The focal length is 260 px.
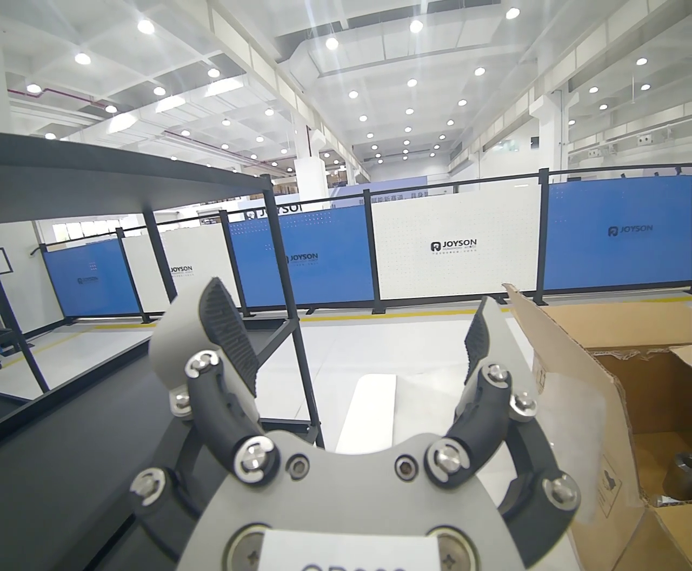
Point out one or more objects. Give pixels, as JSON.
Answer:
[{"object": "black rack", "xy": [162, 184]}]

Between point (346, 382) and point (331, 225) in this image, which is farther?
point (331, 225)

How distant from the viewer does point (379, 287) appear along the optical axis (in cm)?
252.9

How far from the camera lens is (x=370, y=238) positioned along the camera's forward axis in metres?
2.387

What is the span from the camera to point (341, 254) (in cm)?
248.2

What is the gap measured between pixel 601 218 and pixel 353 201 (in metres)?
2.094

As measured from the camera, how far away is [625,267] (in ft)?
6.751

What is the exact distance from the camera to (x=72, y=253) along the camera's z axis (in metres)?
2.765

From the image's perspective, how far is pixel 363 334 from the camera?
2179 millimetres

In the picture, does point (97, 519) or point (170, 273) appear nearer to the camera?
point (97, 519)

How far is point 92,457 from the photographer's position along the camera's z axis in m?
0.290

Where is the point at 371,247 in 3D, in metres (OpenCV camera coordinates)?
(0.173, -0.353, 2.413)

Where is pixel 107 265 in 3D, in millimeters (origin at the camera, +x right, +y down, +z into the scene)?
(-2787, -226, 2783)

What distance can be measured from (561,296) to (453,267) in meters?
1.015

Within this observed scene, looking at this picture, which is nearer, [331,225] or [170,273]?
[170,273]

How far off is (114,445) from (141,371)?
0.247 meters

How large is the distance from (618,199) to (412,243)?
1.680 m

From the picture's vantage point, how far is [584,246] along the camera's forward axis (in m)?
2.077
